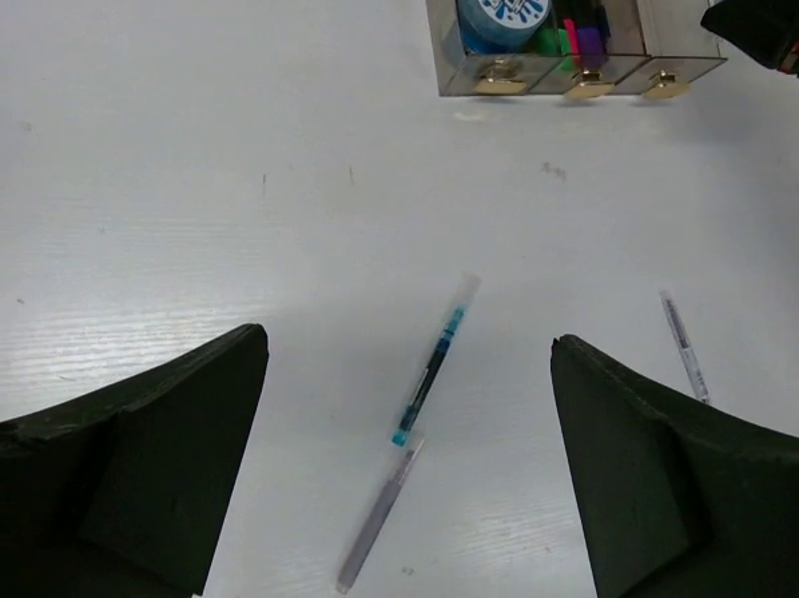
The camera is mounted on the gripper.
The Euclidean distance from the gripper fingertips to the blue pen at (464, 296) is 26.9 centimetres.
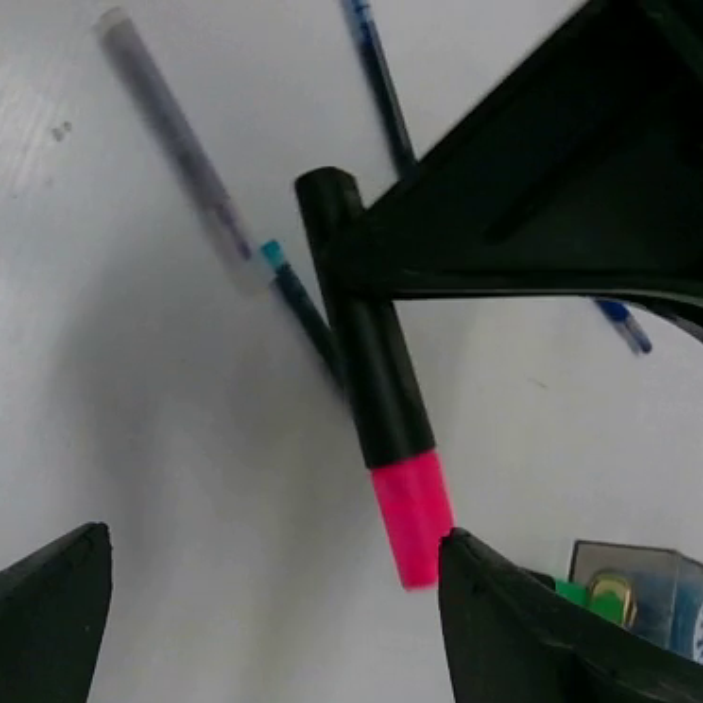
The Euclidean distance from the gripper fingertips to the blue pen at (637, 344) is 43.4 centimetres.
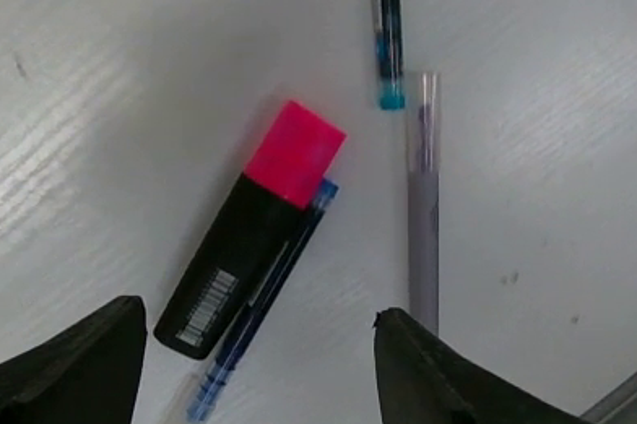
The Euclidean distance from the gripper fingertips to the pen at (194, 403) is 12.5 centimetres.
